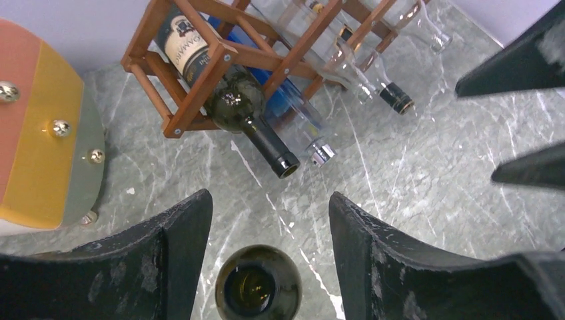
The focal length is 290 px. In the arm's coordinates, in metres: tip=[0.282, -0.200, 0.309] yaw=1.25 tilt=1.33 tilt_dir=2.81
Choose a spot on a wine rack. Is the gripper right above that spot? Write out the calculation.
Wine rack: at (144, 63)
Going straight down, the gripper lands at: (268, 262)
Offset right in the image: about -0.164 m
Offset up in the image: about 0.218 m
Image right, in the arm's axes = (cos(yaw), sin(yaw)) = (cos(1.25), sin(1.25)) = (0.315, 0.949)
Image up, in the arm's axes = (-sin(yaw), cos(yaw)) = (-0.949, 0.315)
Move = offset right * image right + offset up * image up = -0.164 * (0.315, 0.949) + 0.218 * (-0.949, 0.315) = (-0.259, -0.087) m
Goal = tip + move = (0.282, -0.200) + (-0.259, -0.087) = (0.023, -0.287) m
Distance to move = sqrt((-0.259)^2 + (-0.087)^2) = 0.273 m
Lined up (within 0.02 m)? 0.273 >= 0.02, so no
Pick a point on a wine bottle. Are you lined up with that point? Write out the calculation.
Wine bottle: at (297, 123)
Going straight down, the gripper lands at: (268, 262)
Offset right in the image: about 0.035 m
Offset up in the image: about 0.175 m
Image right, in the arm's axes = (cos(yaw), sin(yaw)) = (cos(1.25), sin(1.25)) = (0.315, 0.949)
Image up, in the arm's axes = (-sin(yaw), cos(yaw)) = (-0.949, 0.315)
Move = offset right * image right + offset up * image up = 0.035 * (0.315, 0.949) + 0.175 * (-0.949, 0.315) = (-0.155, 0.088) m
Goal = tip + move = (0.282, -0.200) + (-0.155, 0.088) = (0.127, -0.112) m
Distance to move = sqrt((-0.155)^2 + 0.088^2) = 0.178 m
Lined up (within 0.02 m)? 0.178 >= 0.02, so no
